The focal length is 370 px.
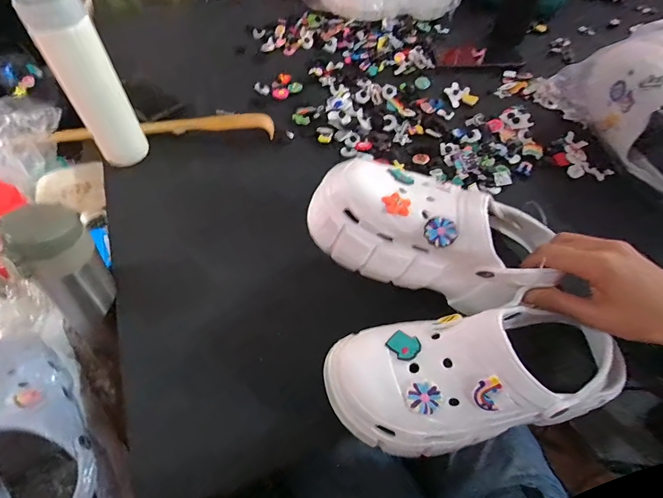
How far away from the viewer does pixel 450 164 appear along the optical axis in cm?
56.3

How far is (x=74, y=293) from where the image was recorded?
38.5cm

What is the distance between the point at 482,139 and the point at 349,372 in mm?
444

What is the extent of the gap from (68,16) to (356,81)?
0.449 m

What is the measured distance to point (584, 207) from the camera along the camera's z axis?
0.569 metres

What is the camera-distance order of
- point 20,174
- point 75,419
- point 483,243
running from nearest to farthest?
1. point 483,243
2. point 75,419
3. point 20,174

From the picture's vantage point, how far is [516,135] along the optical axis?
599 mm

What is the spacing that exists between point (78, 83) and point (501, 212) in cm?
50.2

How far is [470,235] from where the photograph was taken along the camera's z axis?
0.313m

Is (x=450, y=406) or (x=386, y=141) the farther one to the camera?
(x=386, y=141)

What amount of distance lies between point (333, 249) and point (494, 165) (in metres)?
0.329

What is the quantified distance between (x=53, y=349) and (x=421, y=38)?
2.707 ft

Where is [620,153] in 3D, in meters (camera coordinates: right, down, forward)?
(0.405, -0.133, 0.549)

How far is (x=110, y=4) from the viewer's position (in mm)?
1082

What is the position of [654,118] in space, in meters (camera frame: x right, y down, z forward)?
(0.408, -0.164, 0.498)

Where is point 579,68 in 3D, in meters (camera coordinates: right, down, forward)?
(0.363, -0.264, 0.576)

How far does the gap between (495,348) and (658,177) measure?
434 millimetres

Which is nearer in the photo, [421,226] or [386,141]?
[421,226]

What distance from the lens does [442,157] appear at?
1.877 ft

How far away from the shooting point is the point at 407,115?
25.02 inches

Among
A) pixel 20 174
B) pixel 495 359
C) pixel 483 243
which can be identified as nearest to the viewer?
pixel 495 359

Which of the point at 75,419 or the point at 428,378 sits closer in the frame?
the point at 428,378

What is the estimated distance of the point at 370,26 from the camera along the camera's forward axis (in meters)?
0.764
